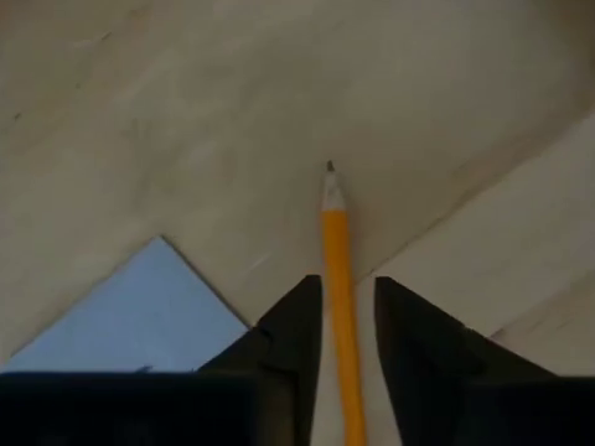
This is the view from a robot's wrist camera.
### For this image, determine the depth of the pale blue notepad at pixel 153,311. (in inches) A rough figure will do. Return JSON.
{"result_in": 5}

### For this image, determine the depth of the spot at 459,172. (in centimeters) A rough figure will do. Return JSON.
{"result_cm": 12}

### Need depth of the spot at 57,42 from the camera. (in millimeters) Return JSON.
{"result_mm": 108}

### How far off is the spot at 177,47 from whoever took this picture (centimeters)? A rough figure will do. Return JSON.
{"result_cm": 11}

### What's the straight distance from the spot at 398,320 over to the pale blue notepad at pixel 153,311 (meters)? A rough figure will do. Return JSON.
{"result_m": 0.09}

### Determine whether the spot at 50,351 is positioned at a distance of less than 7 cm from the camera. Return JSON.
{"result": false}

